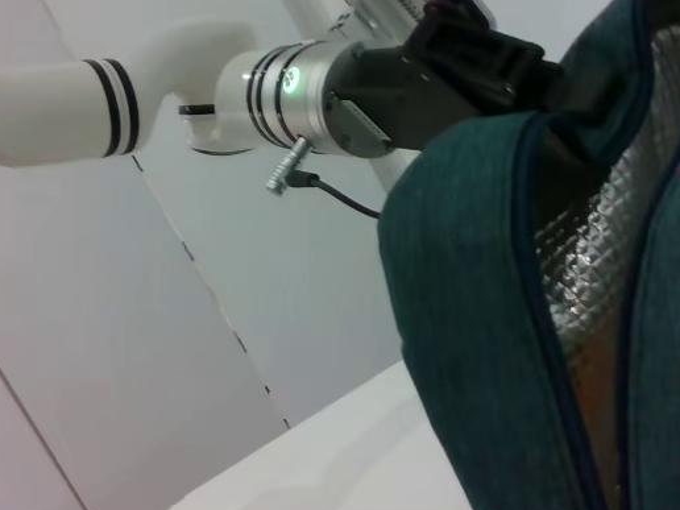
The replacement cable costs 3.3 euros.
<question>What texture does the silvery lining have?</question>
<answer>The silvery lining has a shiny, quilted texture of small raised shapes.</answer>
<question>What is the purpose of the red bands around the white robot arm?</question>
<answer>The bands are black, not red.</answer>
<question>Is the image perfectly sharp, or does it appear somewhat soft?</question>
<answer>Somewhat soft and slightly blurry.</answer>
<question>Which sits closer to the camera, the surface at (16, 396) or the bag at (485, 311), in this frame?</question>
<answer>the bag at (485, 311)</answer>
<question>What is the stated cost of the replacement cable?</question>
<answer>3.3 euros.</answer>
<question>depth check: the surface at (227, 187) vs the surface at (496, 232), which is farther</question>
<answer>the surface at (227, 187)</answer>
